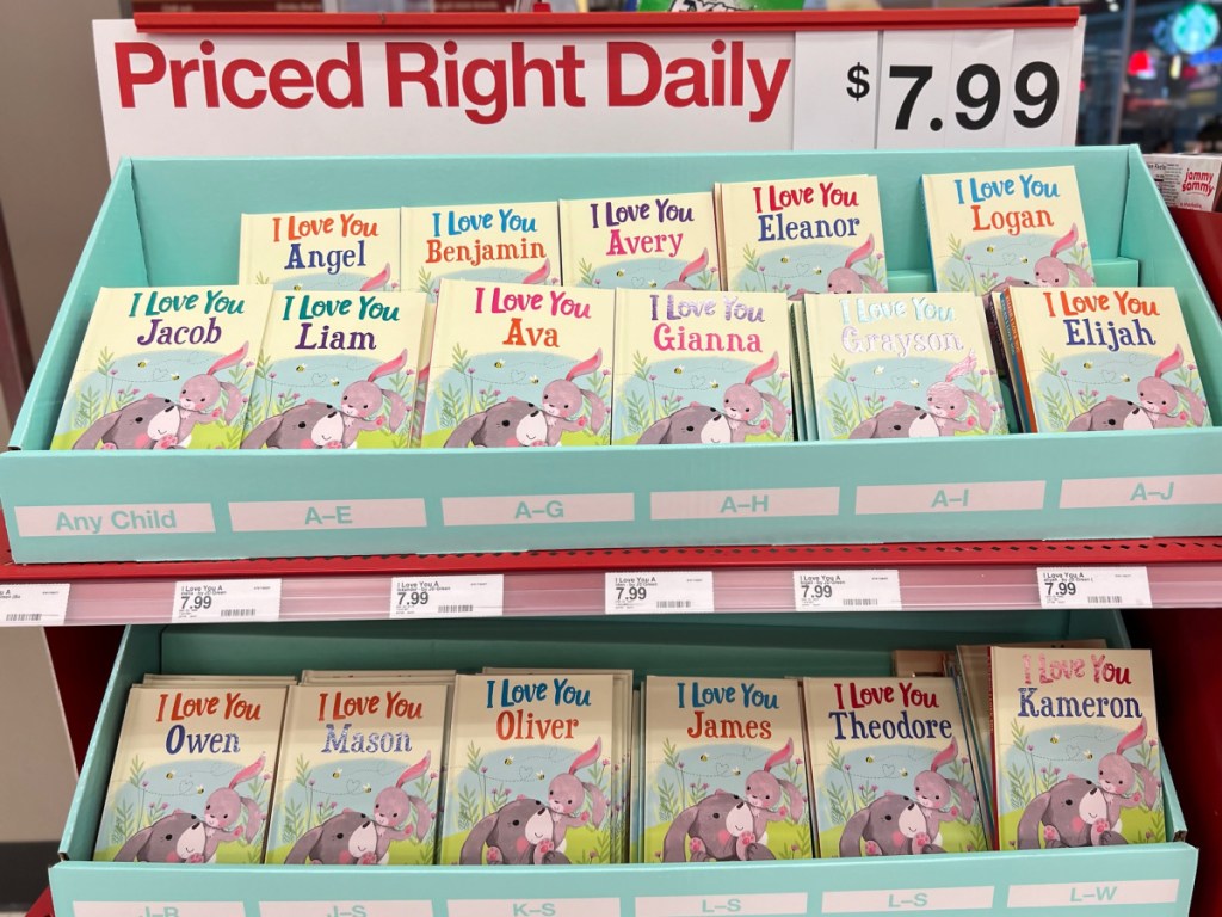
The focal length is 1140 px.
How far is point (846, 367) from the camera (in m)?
0.881
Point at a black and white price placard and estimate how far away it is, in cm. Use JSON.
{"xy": [448, 596], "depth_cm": 81.4}
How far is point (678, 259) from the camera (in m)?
0.964
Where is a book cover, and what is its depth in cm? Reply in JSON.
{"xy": [165, 369], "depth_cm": 86.6}
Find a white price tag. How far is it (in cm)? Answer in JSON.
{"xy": [1093, 588], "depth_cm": 81.6}
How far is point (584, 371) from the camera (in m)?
0.877
